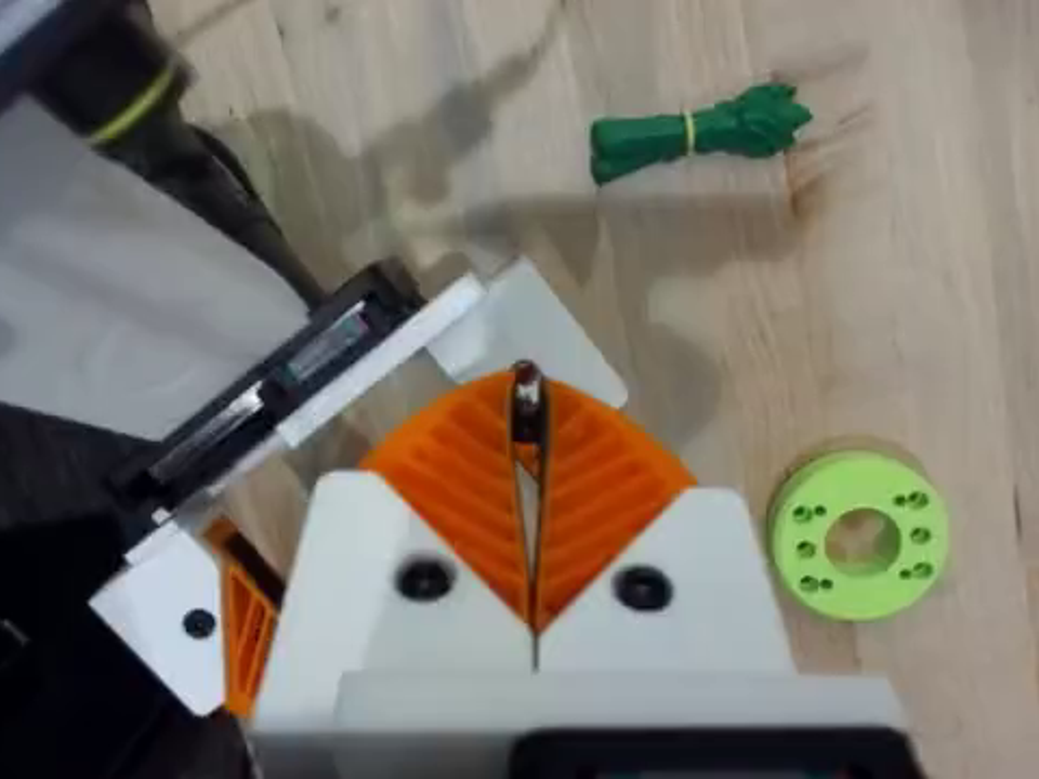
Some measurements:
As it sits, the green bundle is 2 centimetres tall.
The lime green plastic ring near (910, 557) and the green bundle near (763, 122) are 23 centimetres apart.
